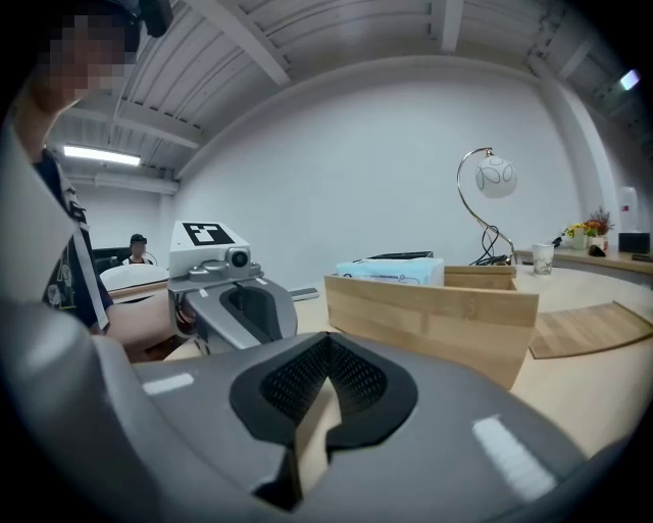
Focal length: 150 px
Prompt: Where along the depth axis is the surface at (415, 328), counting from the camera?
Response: Roughly 118 millimeters.

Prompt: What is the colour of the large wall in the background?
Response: White

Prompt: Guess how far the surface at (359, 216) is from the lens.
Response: Roughly 1144 millimeters.

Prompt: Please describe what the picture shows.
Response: The picture shows a wide-angle view from a grey gripper in a white-walled room, with a second gripper-like device, a wooden box holding a light blue pack, a globe-shaded lamp, a cup and a wooden board on a pale table, and people at the left.

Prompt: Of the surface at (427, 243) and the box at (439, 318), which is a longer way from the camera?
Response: The surface at (427, 243).

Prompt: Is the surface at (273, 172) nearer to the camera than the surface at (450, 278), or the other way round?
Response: The surface at (450, 278).

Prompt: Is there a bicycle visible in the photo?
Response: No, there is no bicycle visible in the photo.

